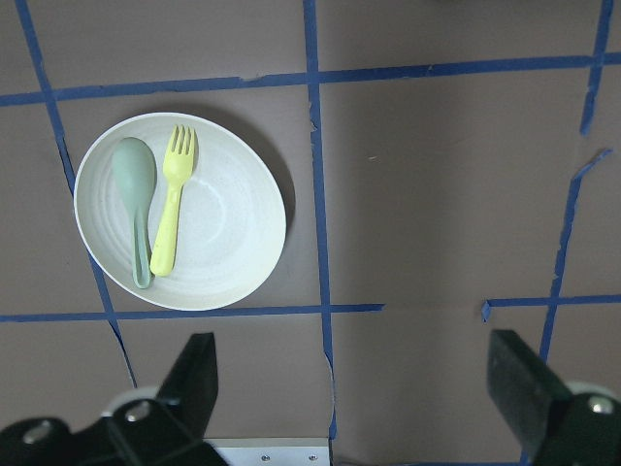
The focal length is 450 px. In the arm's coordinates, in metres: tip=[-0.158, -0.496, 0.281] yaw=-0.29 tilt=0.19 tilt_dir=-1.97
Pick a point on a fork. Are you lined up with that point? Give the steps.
Fork: pixel (181, 145)
Going straight down, the gripper lands at: (343, 155)
Gap right in the image ≈ -0.145 m
Gap up in the image ≈ 0.014 m
Image right, in the arm's axes = (cos(yaw), sin(yaw)) = (cos(-0.29), sin(-0.29)) = (0.958, -0.286)
Image up, in the arm's axes = (-sin(yaw), cos(yaw)) = (0.286, 0.958)
Move = gap right × image right + gap up × image up = -0.145 × (0.958, -0.286) + 0.014 × (0.286, 0.958) = (-0.135, 0.055) m
Goal = tip + move = (-0.158, -0.496) + (-0.135, 0.055) = (-0.293, -0.441) m
Length of the move = √((-0.135)² + 0.055²) = 0.146 m
Lined up (within 0.02 m)? 0.146 ≥ 0.02, so no
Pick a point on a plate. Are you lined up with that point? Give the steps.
Plate: pixel (231, 213)
Going straight down, the gripper lands at: (343, 155)
Gap right in the image ≈ -0.110 m
Gap up in the image ≈ -0.056 m
Image right, in the arm's axes = (cos(yaw), sin(yaw)) = (cos(-0.29), sin(-0.29)) = (0.958, -0.286)
Image up, in the arm's axes = (-sin(yaw), cos(yaw)) = (0.286, 0.958)
Move = gap right × image right + gap up × image up = -0.110 × (0.958, -0.286) + (-0.056) × (0.286, 0.958) = (-0.121, -0.022) m
Goal = tip + move = (-0.158, -0.496) + (-0.121, -0.022) = (-0.279, -0.518) m
Length of the move = √((-0.121)² + (-0.022)²) = 0.123 m
Lined up (within 0.02 m)? 0.123 ≥ 0.02, so no
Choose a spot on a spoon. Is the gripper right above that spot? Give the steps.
Spoon: pixel (132, 155)
Going straight down, the gripper lands at: (343, 155)
Gap right in the image ≈ -0.193 m
Gap up in the image ≈ 0.004 m
Image right, in the arm's axes = (cos(yaw), sin(yaw)) = (cos(-0.29), sin(-0.29)) = (0.958, -0.286)
Image up, in the arm's axes = (-sin(yaw), cos(yaw)) = (0.286, 0.958)
Move = gap right × image right + gap up × image up = -0.193 × (0.958, -0.286) + 0.004 × (0.286, 0.958) = (-0.184, 0.059) m
Goal = tip + move = (-0.158, -0.496) + (-0.184, 0.059) = (-0.342, -0.437) m
Length of the move = √((-0.184)² + 0.059²) = 0.193 m
Lined up (within 0.02 m)? 0.193 ≥ 0.02, so no
